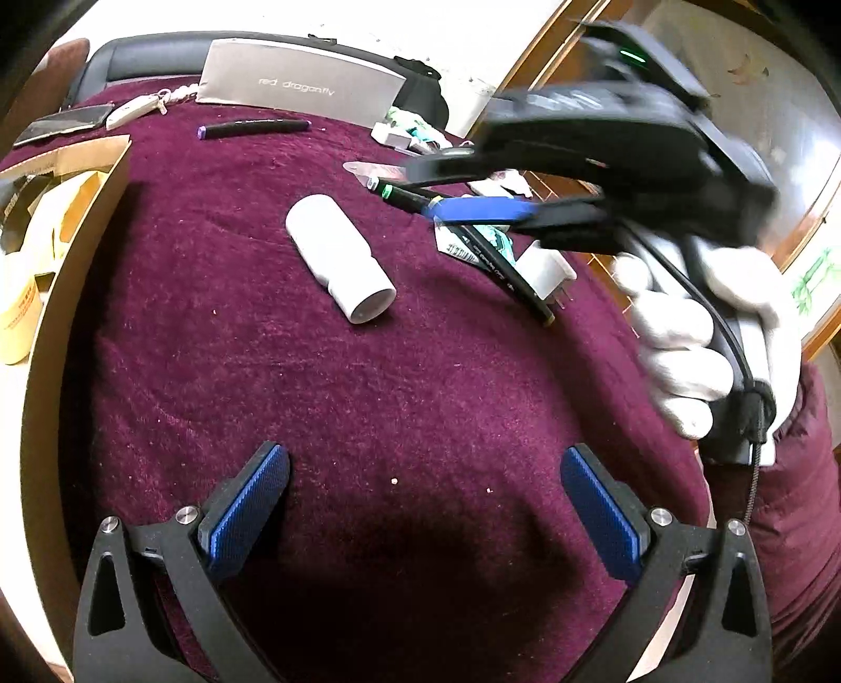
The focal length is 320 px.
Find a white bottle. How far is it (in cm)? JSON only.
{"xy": [340, 258], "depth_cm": 15.5}
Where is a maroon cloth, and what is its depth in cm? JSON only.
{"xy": [316, 394], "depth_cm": 13.3}
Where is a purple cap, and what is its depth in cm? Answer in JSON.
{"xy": [202, 133], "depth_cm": 20.0}
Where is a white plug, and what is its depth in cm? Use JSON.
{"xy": [547, 273], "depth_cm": 27.1}
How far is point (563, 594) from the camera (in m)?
0.122
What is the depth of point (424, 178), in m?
0.130
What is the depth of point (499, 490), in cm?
14.6
